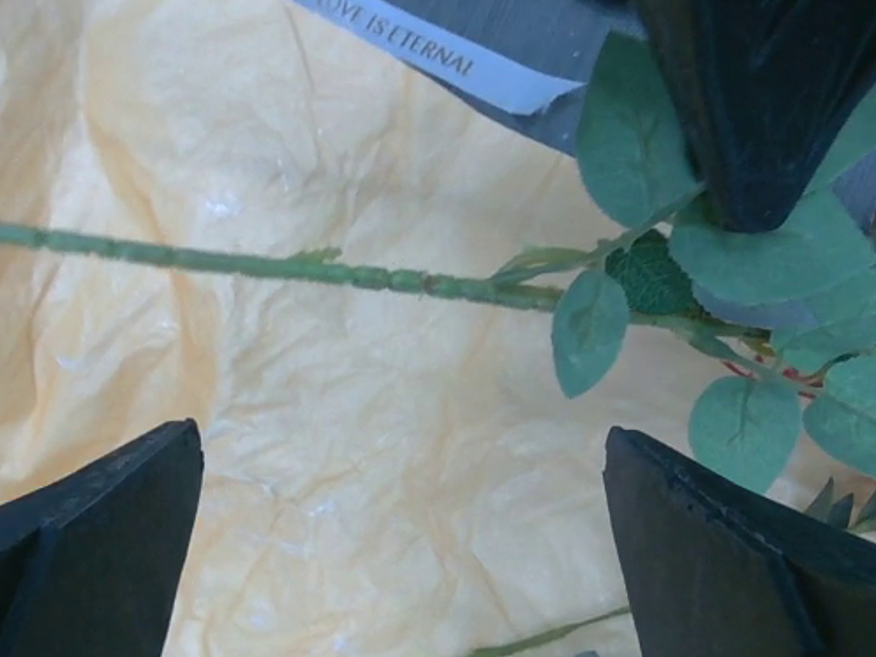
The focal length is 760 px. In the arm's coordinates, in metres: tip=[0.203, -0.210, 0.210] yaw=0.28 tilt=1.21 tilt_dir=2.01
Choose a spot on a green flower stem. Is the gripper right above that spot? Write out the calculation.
Green flower stem: at (302, 266)
Spot straight below the gripper: (581, 518)
Error right in the picture ~ -0.120 m
Error up in the picture ~ 0.119 m
Picture right, in the arm's axes = (cos(yaw), sin(yaw)) = (cos(0.28), sin(0.28)) = (0.961, 0.276)
Picture up, in the arm's axes = (-sin(yaw), cos(yaw)) = (-0.276, 0.961)
Move = error right * picture right + error up * picture up = -0.120 * (0.961, 0.276) + 0.119 * (-0.276, 0.961) = (-0.148, 0.081) m
Goal = tip + move = (0.203, -0.210) + (-0.148, 0.081) = (0.055, -0.129) m
Distance to move = sqrt((-0.148)**2 + 0.081**2) = 0.169 m
Lined up (within 0.02 m)? 0.169 >= 0.02, so no
